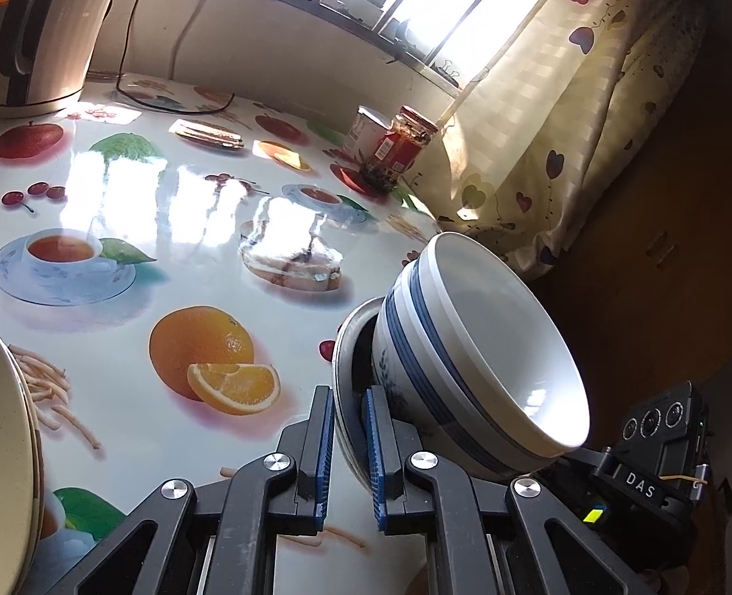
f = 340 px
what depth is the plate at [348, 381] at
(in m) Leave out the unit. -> 0.121
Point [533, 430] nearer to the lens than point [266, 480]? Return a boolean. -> False
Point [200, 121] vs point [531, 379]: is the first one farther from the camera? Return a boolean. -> True
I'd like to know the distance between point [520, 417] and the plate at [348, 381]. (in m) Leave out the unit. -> 0.063
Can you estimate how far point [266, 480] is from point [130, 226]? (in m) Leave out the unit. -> 0.216
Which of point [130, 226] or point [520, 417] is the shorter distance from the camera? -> point [520, 417]
